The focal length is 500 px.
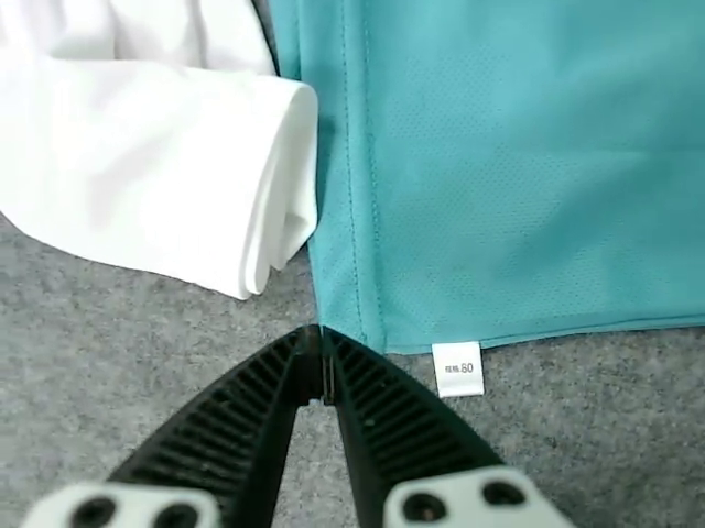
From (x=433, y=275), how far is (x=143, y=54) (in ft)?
0.355

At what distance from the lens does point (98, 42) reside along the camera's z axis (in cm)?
14.2

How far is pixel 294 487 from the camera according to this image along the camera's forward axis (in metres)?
0.182

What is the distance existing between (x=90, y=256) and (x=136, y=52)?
62mm

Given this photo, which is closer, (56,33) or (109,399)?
(56,33)

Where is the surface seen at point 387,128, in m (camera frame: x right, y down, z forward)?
(0.014, -0.039, 0.149)

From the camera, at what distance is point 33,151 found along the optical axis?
0.464 ft

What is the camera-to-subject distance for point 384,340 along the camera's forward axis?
16.6 centimetres

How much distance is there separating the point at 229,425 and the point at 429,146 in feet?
0.323

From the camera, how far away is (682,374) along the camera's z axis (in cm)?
15.9

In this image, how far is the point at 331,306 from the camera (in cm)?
16.5

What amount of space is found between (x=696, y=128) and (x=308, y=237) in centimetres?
11.6

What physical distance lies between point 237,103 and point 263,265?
0.043 meters

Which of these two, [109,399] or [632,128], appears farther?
[109,399]

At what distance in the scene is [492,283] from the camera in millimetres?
158

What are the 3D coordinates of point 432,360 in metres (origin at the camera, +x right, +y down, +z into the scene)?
(0.031, 0.034, 0.166)

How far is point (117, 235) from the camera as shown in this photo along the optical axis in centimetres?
14.6

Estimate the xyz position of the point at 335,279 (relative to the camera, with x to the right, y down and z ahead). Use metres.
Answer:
(-0.001, 0.007, 0.163)

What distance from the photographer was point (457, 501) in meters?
0.070

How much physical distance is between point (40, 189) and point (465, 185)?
12.4 cm

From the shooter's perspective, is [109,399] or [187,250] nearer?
[187,250]
